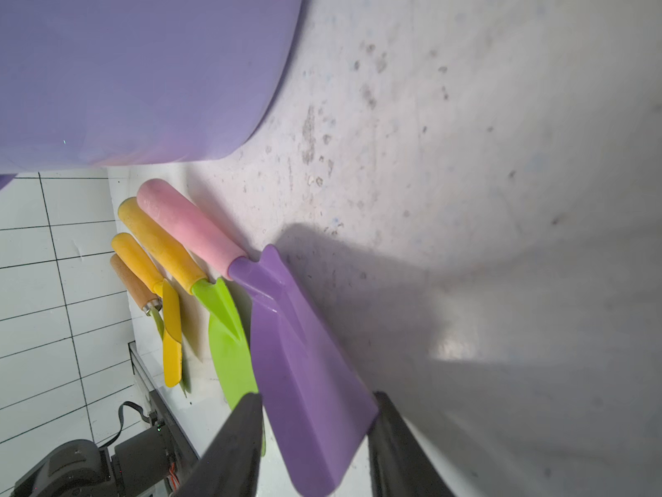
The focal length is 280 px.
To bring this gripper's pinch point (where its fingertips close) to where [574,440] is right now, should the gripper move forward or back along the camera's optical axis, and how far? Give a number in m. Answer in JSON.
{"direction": "back", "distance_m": 0.028}

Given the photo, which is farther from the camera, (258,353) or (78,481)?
(78,481)

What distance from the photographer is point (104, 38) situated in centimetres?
7.0

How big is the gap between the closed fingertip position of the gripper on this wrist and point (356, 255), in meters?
0.05

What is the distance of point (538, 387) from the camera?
7.1 centimetres

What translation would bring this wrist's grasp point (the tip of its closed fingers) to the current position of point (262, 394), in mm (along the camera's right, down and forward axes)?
(-21, 1, 8)

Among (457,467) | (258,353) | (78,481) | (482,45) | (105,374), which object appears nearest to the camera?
(482,45)

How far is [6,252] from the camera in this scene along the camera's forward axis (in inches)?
17.91

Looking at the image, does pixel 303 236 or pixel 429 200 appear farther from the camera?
pixel 303 236

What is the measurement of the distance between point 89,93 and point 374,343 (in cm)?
11.8

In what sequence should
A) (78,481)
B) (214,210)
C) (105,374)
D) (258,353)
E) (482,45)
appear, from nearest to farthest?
(482,45) → (258,353) → (214,210) → (78,481) → (105,374)

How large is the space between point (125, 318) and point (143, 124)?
0.66 m

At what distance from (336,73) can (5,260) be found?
0.68 meters

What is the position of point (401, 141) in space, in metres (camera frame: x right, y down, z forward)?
(0.021, -0.030, 0.085)

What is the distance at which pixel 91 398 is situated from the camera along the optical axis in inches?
21.99

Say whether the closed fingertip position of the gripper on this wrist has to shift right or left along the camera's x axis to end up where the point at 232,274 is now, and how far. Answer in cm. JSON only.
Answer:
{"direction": "left", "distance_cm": 4.5}

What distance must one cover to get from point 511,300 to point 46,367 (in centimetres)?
76.2

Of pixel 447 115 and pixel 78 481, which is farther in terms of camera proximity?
pixel 78 481

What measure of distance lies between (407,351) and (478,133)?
0.211 ft

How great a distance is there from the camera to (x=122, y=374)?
59.6 centimetres

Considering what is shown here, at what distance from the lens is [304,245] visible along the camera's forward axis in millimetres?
124

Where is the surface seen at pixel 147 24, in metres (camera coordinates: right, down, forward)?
(-0.050, -0.057, 0.073)

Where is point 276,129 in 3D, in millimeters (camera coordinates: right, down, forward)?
(-25, -51, 126)

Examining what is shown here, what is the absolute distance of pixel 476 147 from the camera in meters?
0.07

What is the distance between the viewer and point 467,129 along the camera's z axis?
0.238 feet

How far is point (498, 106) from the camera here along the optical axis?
6.7cm

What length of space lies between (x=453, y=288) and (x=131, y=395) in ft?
2.58
